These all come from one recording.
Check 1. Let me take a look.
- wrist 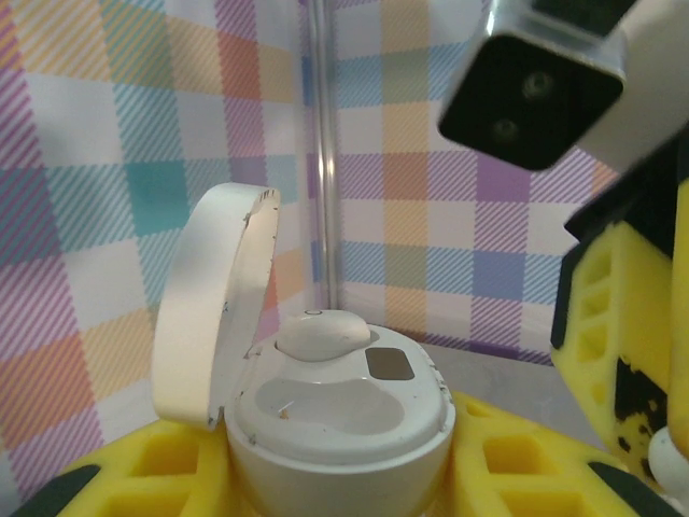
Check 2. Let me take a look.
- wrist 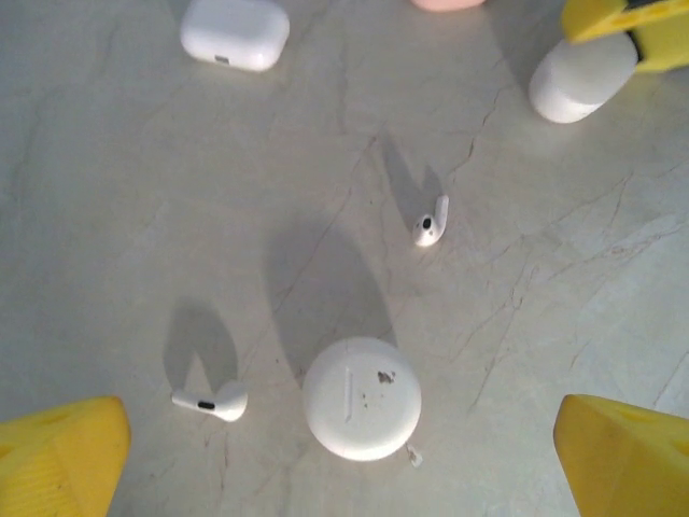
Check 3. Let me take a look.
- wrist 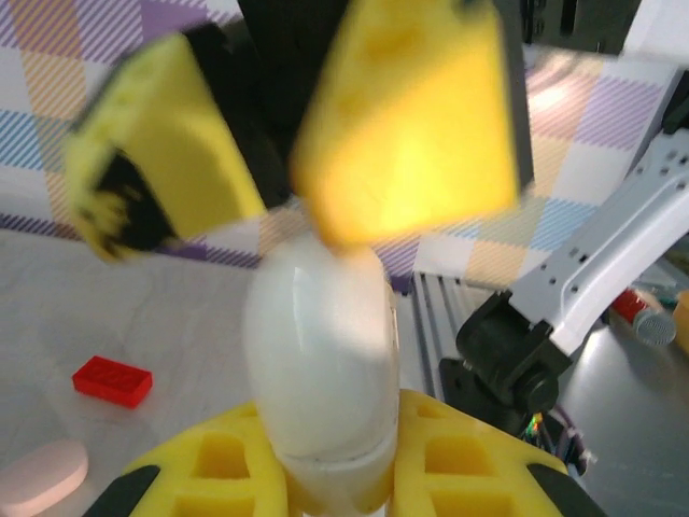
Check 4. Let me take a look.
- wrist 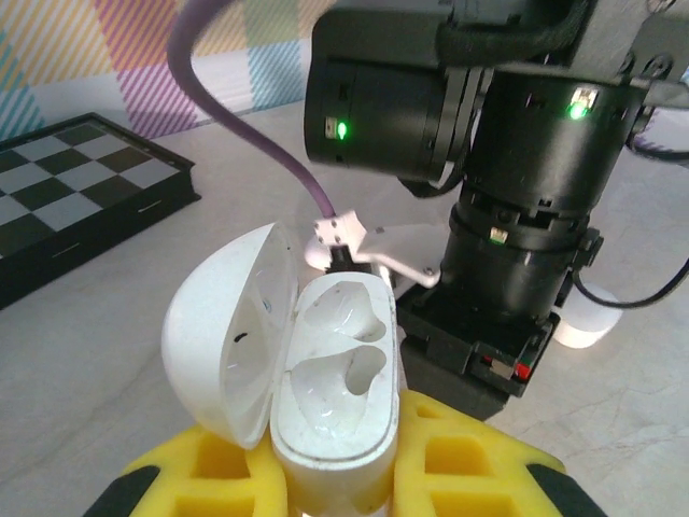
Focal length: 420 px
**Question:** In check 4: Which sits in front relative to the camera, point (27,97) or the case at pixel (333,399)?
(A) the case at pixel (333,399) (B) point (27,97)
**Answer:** (A) the case at pixel (333,399)

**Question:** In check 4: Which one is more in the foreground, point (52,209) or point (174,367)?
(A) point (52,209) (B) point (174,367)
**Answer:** (B) point (174,367)

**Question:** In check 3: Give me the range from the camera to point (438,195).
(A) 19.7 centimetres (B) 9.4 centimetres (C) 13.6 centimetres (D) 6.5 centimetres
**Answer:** (D) 6.5 centimetres

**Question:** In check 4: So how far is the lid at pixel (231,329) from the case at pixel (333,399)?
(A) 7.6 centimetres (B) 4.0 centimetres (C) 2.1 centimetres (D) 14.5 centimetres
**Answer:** (C) 2.1 centimetres

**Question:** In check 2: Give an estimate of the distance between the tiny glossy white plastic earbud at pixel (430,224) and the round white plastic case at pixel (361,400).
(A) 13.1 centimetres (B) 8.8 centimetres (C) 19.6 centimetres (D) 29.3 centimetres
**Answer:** (B) 8.8 centimetres

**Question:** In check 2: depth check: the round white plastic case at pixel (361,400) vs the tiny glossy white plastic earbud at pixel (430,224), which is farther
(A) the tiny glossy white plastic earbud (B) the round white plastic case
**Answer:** (A) the tiny glossy white plastic earbud

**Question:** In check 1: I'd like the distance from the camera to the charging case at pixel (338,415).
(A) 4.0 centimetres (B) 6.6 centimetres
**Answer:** (B) 6.6 centimetres

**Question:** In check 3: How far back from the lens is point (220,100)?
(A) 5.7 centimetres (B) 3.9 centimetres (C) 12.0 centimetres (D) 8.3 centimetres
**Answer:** (C) 12.0 centimetres

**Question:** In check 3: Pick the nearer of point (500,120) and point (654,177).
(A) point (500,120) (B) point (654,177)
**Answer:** (A) point (500,120)

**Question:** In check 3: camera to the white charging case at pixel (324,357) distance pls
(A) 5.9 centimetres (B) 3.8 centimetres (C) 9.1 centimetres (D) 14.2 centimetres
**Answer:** (A) 5.9 centimetres

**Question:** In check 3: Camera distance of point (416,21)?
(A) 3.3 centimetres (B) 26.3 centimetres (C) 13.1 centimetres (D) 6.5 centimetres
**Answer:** (D) 6.5 centimetres

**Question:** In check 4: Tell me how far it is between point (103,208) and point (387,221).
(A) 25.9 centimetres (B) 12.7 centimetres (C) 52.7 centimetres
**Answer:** (A) 25.9 centimetres

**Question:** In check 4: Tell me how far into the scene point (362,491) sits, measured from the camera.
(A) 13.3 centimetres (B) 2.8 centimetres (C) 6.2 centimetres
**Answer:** (C) 6.2 centimetres

